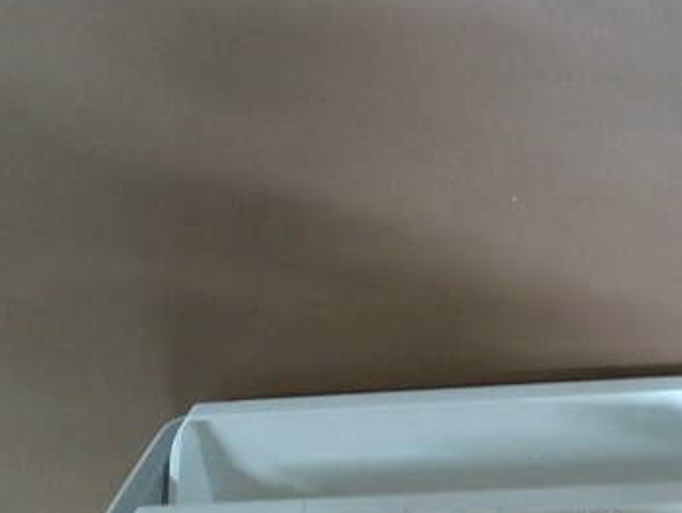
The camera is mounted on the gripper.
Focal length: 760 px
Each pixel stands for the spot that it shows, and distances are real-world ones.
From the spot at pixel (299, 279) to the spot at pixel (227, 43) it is 10 cm.
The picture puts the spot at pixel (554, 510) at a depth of 26 cm.
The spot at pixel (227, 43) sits 30 cm from the camera.
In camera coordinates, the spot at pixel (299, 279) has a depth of 33 cm.
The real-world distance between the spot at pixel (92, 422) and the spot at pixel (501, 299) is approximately 21 cm.
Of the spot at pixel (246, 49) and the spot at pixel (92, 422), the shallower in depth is the spot at pixel (246, 49).
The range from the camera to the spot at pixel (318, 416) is 34 cm.
